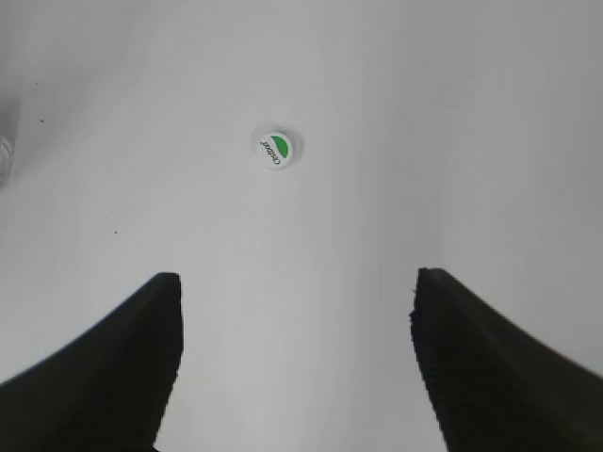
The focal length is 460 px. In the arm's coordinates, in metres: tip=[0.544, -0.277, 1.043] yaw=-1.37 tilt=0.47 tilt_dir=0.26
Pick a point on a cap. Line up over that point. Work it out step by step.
Cap: at (275, 147)
Spot straight below the gripper: (302, 252)
Offset right in the image: about -0.021 m
Offset up in the image: about 0.085 m
Image right, in the arm's axes = (cos(yaw), sin(yaw)) = (cos(-1.37), sin(-1.37)) = (0.199, -0.980)
Image up, in the arm's axes = (-sin(yaw), cos(yaw)) = (0.980, 0.199)
Move = offset right * image right + offset up * image up = -0.021 * (0.199, -0.980) + 0.085 * (0.980, 0.199) = (0.079, 0.037) m
New position = tip + move = (0.544, -0.277) + (0.079, 0.037) = (0.623, -0.240) m
Distance to move = sqrt(0.079^2 + 0.037^2) = 0.087 m
Lined up already (within 0.02 m)? 0.087 >= 0.02, so no
